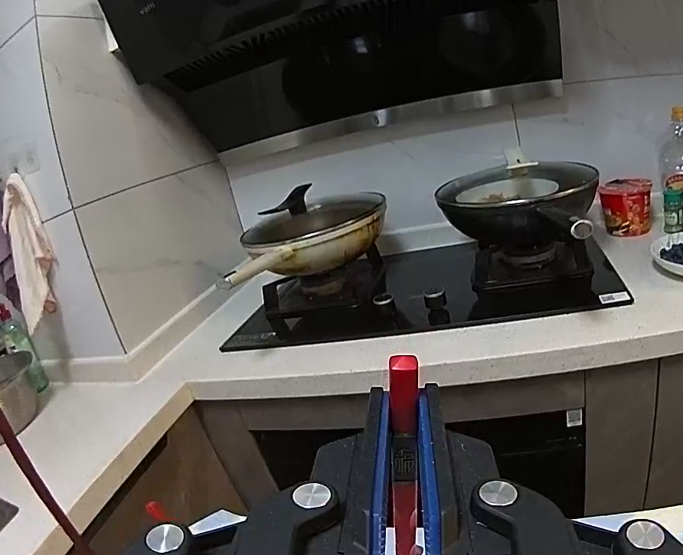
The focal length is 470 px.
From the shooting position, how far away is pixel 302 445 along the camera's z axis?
0.828 metres

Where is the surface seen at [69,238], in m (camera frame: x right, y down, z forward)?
(-0.535, -0.076, 0.815)

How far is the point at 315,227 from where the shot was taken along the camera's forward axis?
3.032ft

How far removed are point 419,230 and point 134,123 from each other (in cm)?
75.5

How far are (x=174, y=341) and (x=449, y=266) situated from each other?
0.628m

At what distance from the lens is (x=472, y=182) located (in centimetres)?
90.5

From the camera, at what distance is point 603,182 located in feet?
3.385

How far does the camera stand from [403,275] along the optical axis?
1.047 metres

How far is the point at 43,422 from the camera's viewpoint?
0.799 metres

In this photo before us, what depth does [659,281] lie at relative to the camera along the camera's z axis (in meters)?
0.688

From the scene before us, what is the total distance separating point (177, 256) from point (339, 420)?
22.34 inches

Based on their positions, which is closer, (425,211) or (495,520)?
(495,520)

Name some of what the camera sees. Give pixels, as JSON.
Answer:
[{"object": "bright red lacquered chopstick", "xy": [405, 537]}]

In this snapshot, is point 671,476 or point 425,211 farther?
point 425,211

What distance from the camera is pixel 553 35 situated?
0.830 m

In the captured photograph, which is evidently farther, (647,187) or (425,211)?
(425,211)

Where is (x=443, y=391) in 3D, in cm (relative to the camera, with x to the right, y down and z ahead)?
(15.3, 17.4, 69.6)

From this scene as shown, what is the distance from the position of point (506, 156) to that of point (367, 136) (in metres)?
0.352
